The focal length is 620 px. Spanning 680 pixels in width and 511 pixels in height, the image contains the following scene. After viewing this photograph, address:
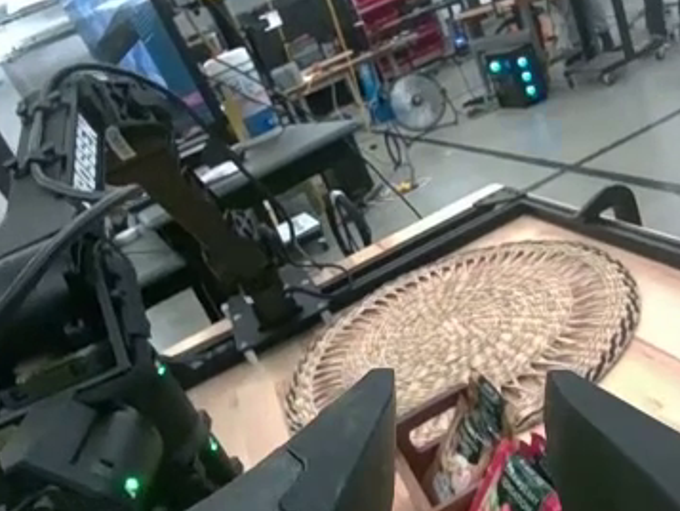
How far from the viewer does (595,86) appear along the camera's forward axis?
465.4 centimetres

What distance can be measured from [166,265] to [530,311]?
2.474 feet

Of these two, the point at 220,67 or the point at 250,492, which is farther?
the point at 220,67

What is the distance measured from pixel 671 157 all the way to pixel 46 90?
3100 millimetres

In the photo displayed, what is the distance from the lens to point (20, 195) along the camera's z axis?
0.38 metres

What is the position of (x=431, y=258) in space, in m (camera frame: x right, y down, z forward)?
(0.126, 0.004, 0.834)

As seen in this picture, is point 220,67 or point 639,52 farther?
point 639,52

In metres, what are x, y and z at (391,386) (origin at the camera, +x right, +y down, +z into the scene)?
(0.008, 0.021, 0.099)

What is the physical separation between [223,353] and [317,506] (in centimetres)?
75.7

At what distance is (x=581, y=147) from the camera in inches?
139.77

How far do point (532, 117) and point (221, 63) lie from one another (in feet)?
12.04

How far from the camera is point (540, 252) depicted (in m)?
0.70

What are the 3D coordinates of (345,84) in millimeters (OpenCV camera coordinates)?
(62, -1353, 5020)

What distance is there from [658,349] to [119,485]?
405mm

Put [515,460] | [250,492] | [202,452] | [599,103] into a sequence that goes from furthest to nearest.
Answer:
[599,103] > [202,452] > [515,460] > [250,492]

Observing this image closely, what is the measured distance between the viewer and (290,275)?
894 mm

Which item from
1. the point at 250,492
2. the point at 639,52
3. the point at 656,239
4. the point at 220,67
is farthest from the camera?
the point at 639,52

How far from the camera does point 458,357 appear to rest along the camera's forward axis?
1.917 feet

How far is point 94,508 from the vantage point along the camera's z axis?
27.0cm

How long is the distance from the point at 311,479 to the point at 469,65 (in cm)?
566.9

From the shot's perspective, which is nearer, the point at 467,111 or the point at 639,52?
the point at 639,52

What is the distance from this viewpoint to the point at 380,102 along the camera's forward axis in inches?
202.66

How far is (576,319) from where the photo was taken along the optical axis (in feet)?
1.81
